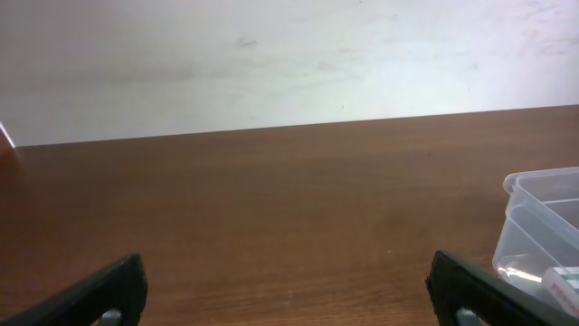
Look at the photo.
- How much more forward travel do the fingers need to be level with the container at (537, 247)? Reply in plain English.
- The gripper's remaining advance to be level with the container at (537, 247) is 4.7 in.
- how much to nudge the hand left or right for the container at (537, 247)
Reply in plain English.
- To line the gripper up with the container at (537, 247), it needs to move 8.3 in to the right.
